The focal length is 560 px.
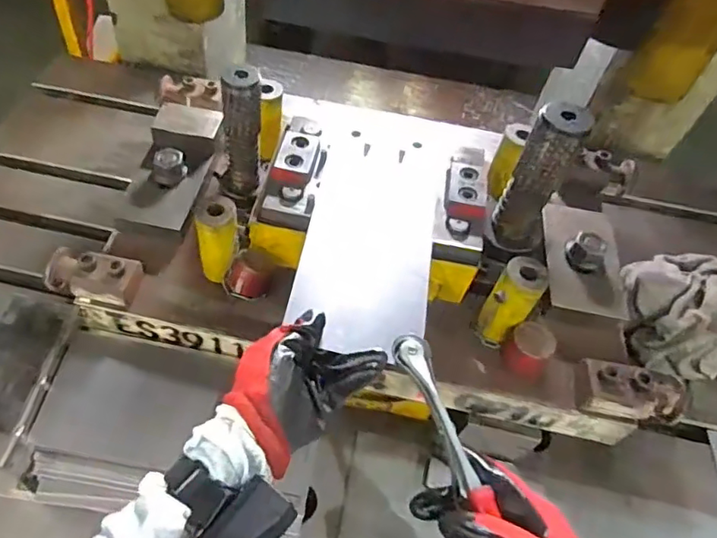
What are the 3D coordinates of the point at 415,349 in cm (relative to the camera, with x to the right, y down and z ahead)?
(4.4, 6.5, 45.5)

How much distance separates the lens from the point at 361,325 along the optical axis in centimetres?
48.4

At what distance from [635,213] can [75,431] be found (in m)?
0.86

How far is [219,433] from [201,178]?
1.158ft

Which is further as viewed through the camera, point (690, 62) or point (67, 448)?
point (67, 448)

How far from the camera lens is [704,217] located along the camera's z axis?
3.047ft

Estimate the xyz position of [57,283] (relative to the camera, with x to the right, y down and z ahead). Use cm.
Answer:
(-31.5, 1.6, 55.1)

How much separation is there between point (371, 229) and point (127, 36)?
0.72 m

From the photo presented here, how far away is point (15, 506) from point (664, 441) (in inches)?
30.20

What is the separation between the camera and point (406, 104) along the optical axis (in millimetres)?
1366

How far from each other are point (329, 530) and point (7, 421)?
0.34 meters

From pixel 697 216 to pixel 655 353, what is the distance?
0.29m

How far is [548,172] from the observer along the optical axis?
539 millimetres

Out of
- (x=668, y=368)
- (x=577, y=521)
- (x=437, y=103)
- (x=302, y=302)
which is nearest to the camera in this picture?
(x=302, y=302)

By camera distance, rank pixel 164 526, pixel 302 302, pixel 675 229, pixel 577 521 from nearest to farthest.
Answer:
pixel 164 526, pixel 302 302, pixel 577 521, pixel 675 229

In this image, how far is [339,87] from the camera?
54.10 inches

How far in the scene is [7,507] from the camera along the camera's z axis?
576 millimetres

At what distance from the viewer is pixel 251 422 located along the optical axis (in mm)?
385

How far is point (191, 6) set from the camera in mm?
347

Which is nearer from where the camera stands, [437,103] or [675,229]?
[675,229]

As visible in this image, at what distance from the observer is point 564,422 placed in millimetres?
582

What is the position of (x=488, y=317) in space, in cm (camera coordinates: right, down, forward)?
(12.9, 4.9, 58.1)
